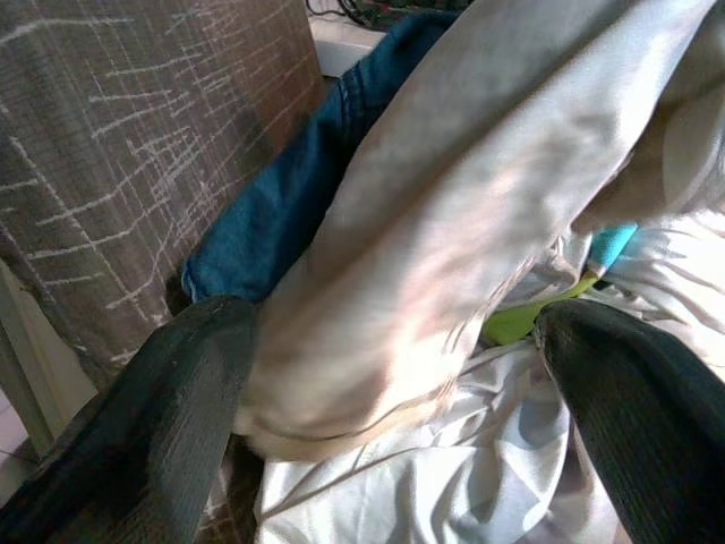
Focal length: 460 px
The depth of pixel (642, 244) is 9.4 in.
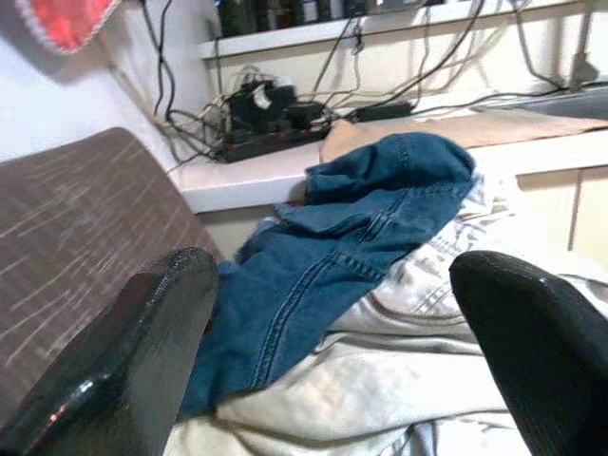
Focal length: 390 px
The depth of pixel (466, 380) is 9.5 in.
